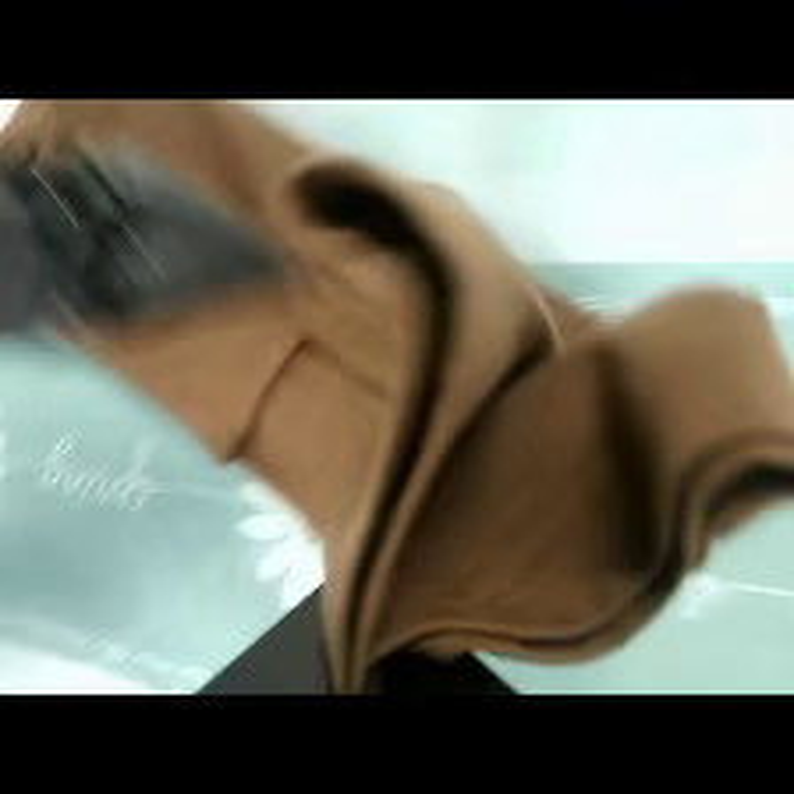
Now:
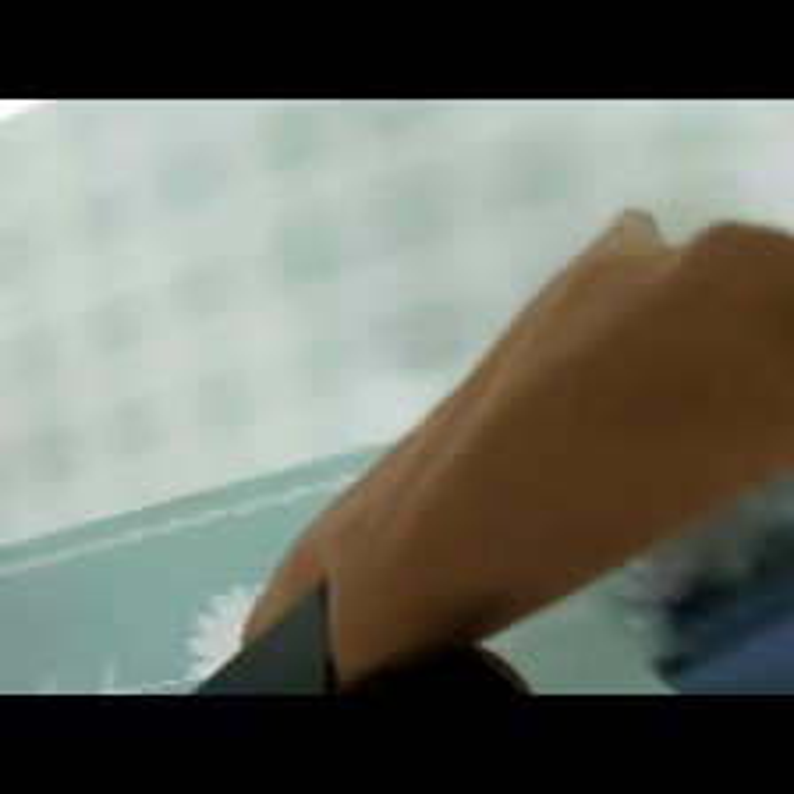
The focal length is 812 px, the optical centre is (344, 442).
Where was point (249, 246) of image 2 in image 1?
out of view
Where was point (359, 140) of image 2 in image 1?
out of view
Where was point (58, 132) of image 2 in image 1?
out of view
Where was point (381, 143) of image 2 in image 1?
out of view
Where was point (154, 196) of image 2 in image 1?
out of view
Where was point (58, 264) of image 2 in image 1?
out of view
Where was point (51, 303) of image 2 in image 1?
out of view
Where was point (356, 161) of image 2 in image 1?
out of view
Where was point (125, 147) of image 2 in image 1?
out of view
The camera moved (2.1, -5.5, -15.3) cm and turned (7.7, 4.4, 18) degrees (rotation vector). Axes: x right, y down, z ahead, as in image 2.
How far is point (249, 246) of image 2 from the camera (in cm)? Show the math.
Same point in image 1: out of view, so can't triangulate
Depth by eye ≈ 57.2 cm
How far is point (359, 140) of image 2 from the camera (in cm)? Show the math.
Same point in image 1: out of view, so can't triangulate
Depth by eye ≈ 53.7 cm
